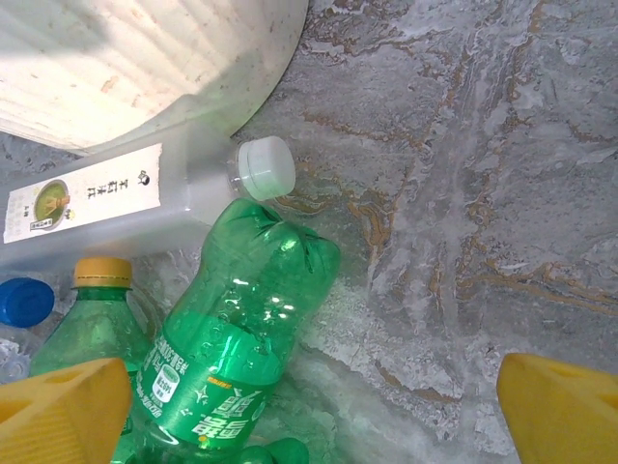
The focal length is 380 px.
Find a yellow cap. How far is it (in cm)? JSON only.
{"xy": [101, 271], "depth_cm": 21.1}
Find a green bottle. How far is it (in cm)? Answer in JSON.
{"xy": [210, 371], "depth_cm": 15.1}
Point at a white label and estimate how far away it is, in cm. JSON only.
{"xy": [114, 188], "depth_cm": 19.4}
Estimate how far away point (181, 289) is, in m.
0.237
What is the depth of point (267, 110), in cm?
23.6
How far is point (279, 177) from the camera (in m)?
0.184
